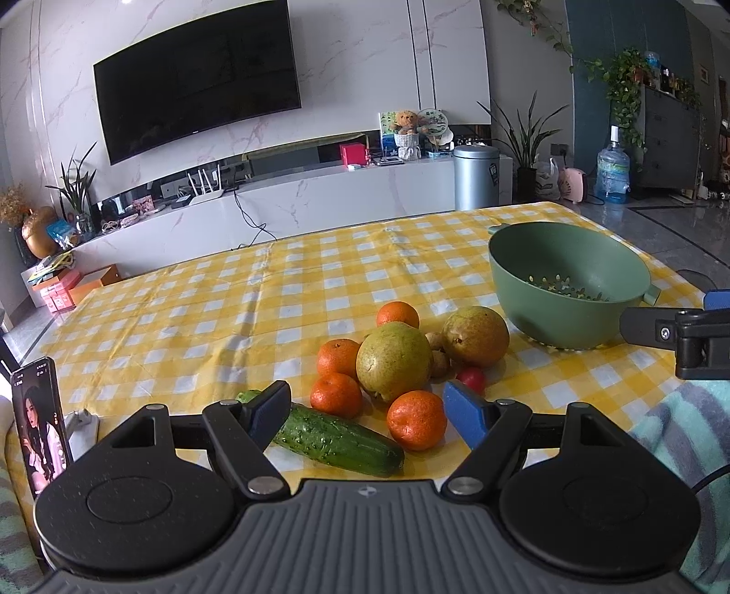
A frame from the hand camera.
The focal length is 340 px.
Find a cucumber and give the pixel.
(337, 438)
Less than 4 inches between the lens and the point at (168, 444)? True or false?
True.
